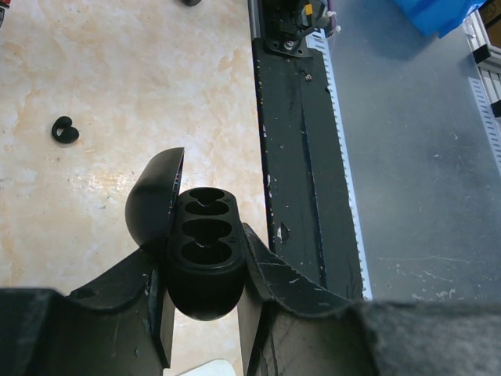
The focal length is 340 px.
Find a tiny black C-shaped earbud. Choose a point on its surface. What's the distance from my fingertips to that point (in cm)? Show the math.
Where the fingertips would meet: pixel (205, 232), depth ≈ 14.9 cm
Tiny black C-shaped earbud: pixel (66, 137), depth ≈ 31.9 cm
Ahead = object depth - fingertip depth = 31.9 - 14.9 = 17.0 cm
Right of the fingertips ≈ -13.1 cm
Down from the fingertips ≈ -6.7 cm
Total distance = sqrt(ahead^2 + right^2 + down^2) = sqrt(17.0^2 + (-13.1)^2 + (-6.7)^2) = 22.5 cm
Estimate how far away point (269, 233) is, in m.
0.380
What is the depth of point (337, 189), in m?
0.429
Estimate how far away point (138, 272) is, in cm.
8.8
